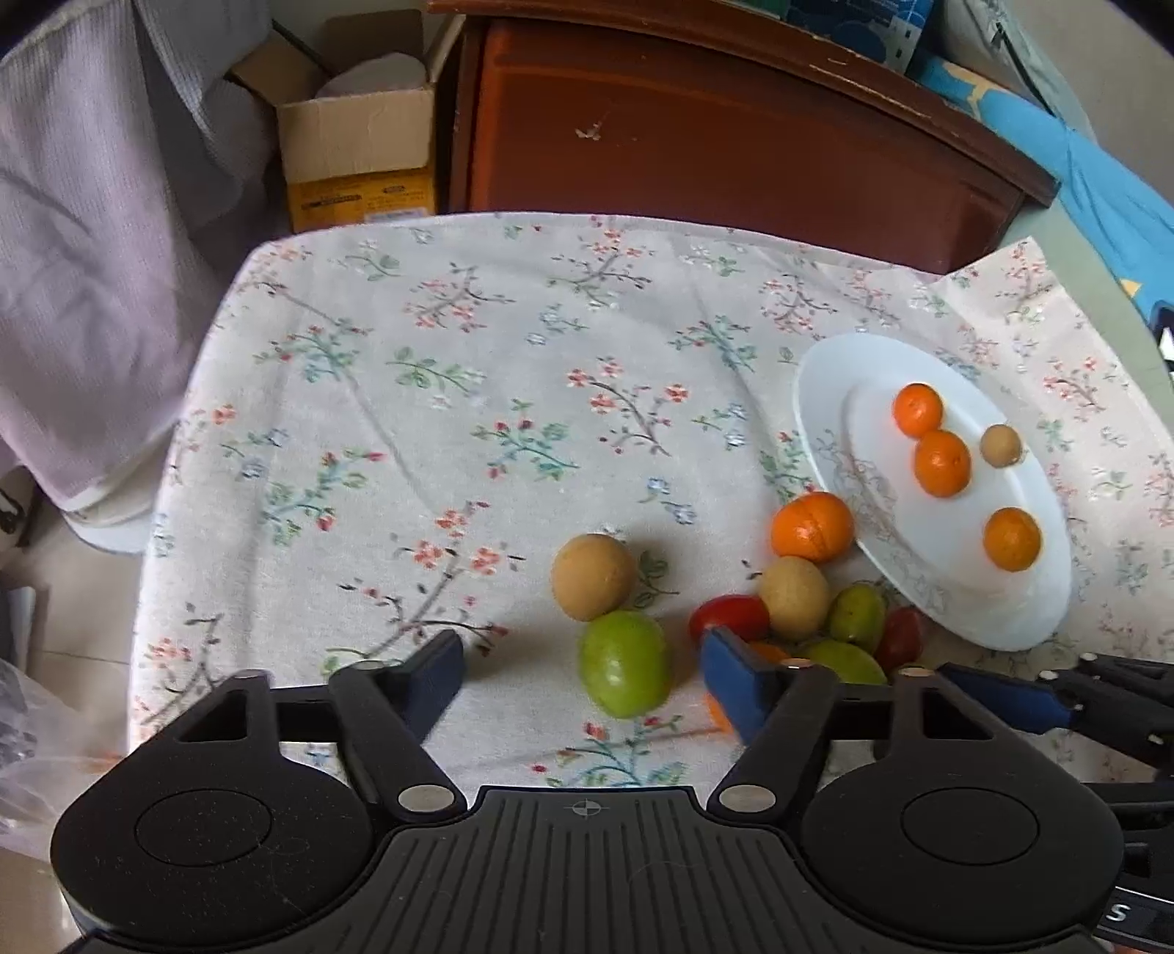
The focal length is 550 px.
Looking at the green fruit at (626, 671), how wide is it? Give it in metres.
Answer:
0.028
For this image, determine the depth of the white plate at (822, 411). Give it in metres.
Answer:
0.251
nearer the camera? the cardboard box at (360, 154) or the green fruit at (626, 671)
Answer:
green fruit
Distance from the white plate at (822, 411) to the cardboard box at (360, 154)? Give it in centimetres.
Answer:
38.6
